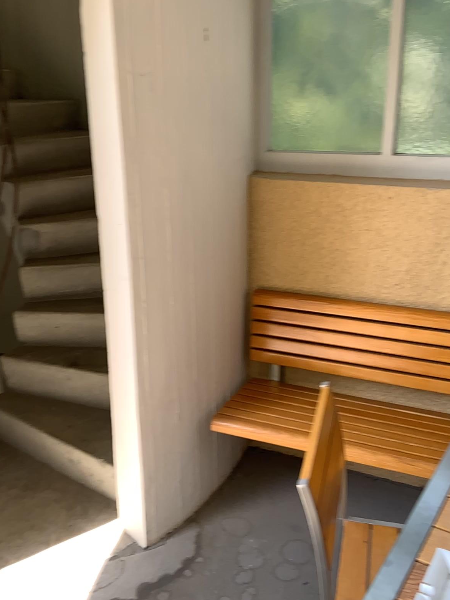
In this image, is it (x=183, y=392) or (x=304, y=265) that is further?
(x=304, y=265)

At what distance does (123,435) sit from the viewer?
7.18 feet

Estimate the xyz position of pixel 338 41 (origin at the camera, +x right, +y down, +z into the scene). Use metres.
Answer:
(0.44, -0.99, 2.31)

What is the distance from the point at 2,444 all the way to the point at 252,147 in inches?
71.2

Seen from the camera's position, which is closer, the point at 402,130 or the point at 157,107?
the point at 157,107

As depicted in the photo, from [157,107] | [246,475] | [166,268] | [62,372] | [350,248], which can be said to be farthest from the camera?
[62,372]

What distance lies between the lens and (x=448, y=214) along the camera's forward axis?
219 cm

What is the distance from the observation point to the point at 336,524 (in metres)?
1.65

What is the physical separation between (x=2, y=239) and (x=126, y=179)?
2858 mm

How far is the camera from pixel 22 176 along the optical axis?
3.39 meters

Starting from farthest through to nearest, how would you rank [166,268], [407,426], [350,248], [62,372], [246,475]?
[62,372]
[246,475]
[350,248]
[407,426]
[166,268]

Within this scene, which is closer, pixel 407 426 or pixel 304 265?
pixel 407 426

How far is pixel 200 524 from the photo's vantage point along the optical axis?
7.75 ft

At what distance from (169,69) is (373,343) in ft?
4.14

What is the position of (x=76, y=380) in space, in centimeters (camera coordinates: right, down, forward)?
(-67, 37, 282)

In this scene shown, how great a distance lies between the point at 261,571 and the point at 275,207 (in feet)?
4.38

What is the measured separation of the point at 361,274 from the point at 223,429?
2.64ft

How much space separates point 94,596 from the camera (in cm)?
203

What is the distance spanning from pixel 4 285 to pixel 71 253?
151cm

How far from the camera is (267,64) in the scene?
2393mm

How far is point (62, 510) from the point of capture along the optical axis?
245 centimetres

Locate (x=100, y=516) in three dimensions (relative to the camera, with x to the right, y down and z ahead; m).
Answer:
(-0.48, 0.83, 2.40)

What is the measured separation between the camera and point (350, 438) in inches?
84.3
